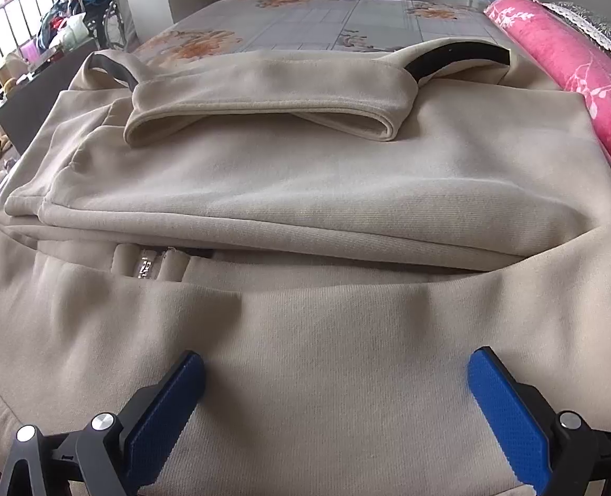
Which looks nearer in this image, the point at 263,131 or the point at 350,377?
the point at 350,377

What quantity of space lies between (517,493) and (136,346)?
15.5 centimetres

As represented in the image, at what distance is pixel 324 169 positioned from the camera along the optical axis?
0.16m

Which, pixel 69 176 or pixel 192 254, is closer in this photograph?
pixel 192 254

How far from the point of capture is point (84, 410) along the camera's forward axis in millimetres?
100

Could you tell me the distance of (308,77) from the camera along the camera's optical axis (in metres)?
0.18

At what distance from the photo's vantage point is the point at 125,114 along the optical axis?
21.5cm

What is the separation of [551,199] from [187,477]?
0.619 feet

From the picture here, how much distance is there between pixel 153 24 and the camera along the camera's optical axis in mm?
1305

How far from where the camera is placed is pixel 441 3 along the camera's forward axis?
449mm

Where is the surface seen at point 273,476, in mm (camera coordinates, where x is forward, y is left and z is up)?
(86, 12, -74)

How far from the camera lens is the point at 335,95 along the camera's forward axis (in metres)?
0.18

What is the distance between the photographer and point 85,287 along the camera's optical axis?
0.13 metres

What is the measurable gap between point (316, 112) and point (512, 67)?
178 millimetres

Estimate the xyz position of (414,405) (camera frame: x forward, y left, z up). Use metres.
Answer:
(0.096, -0.036, -0.054)

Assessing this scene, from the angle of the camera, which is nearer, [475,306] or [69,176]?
[475,306]

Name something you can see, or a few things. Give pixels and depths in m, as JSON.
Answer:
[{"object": "large beige jacket", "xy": [339, 328], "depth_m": 0.112}]

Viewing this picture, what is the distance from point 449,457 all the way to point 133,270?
15.5cm
